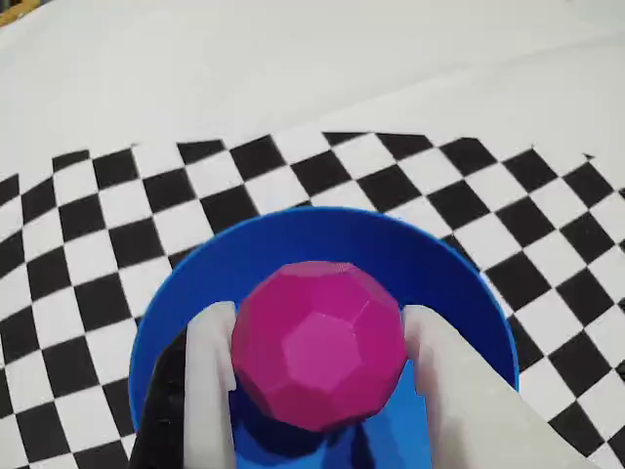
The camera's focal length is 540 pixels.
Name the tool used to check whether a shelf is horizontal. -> A spirit level
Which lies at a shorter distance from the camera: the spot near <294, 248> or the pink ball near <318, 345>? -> The pink ball
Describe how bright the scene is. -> The scene is well lit, with a bright white background.
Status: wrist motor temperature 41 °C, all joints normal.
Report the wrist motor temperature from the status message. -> 41 °C
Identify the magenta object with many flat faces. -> It is a ball-like polyhedron.
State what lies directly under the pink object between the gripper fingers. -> A round blue bowl is under the pink object.
